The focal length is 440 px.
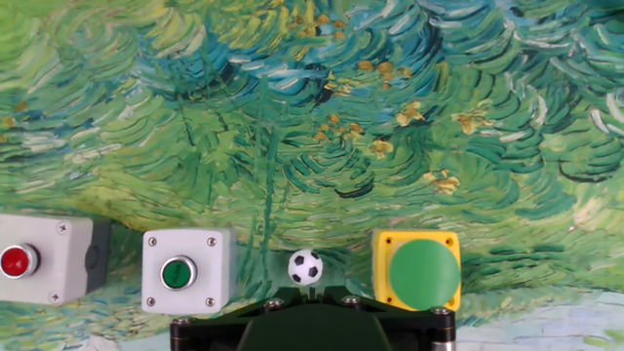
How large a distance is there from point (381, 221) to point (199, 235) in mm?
188

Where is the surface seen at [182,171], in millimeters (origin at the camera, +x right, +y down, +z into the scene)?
(-141, -11, 469)

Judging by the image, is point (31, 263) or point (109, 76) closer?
point (31, 263)

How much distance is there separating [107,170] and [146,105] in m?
0.08

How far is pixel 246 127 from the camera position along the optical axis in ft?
1.54

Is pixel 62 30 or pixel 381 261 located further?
pixel 62 30

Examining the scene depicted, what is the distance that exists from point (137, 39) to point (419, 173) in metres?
0.33

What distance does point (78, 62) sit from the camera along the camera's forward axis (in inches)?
18.66

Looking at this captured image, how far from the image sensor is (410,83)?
47.2 centimetres

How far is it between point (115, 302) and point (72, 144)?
0.17m

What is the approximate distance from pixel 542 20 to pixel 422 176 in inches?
8.33

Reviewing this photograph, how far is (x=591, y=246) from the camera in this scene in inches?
18.16

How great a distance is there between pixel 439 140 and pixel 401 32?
0.12 meters

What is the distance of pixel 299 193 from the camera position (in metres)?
0.47

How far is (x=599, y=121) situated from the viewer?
0.47 metres

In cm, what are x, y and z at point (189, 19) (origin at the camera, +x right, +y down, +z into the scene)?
(-13.6, -17.4, 47.5)

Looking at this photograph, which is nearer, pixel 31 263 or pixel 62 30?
pixel 31 263

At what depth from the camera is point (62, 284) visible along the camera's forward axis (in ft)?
1.26

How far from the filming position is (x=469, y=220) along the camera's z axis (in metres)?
0.46

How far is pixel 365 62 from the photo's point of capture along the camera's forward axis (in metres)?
0.47

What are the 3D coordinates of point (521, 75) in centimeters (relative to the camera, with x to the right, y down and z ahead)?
(21.8, -11.3, 47.0)
